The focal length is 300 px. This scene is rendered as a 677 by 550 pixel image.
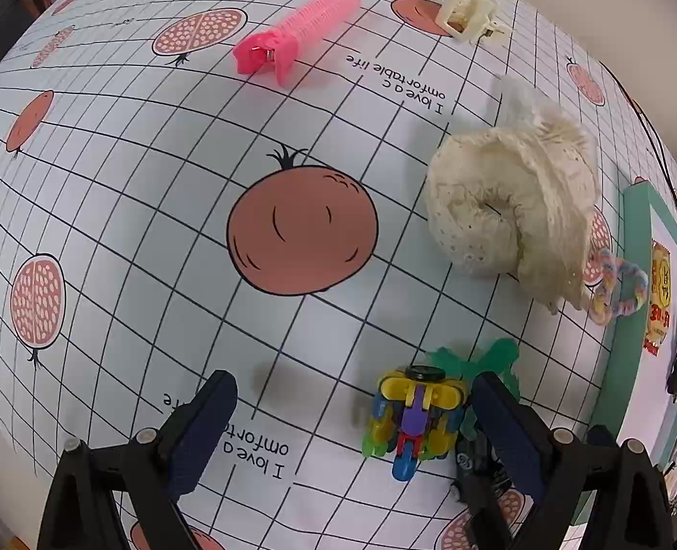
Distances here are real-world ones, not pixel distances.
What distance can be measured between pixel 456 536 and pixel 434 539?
0.017 meters

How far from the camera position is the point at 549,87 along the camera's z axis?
0.174m

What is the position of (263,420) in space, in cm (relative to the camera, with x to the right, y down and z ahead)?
(-3.5, 6.7, 12.3)

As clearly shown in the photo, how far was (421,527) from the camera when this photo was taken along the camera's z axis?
0.401 ft

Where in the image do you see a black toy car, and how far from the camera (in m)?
[475,471], 0.110 m

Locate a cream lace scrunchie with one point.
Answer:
(509, 210)

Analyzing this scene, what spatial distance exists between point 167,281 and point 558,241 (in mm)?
177

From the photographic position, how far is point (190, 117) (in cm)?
13.6

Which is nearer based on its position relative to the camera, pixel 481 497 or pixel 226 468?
pixel 481 497

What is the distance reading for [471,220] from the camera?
121mm

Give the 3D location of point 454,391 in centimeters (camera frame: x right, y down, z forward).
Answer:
(4.3, 4.3, 9.8)

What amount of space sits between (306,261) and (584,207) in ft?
0.483

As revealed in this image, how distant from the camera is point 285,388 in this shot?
0.126 meters

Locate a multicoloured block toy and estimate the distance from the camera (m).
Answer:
(415, 418), 0.095 m

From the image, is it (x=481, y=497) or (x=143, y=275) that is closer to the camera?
(x=481, y=497)

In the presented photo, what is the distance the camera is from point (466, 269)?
12.9 centimetres

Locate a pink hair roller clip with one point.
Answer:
(301,32)

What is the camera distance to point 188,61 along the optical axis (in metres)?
0.140

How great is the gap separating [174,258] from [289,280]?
5.8 centimetres

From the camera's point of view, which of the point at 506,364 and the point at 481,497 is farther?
the point at 506,364

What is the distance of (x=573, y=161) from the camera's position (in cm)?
10.6
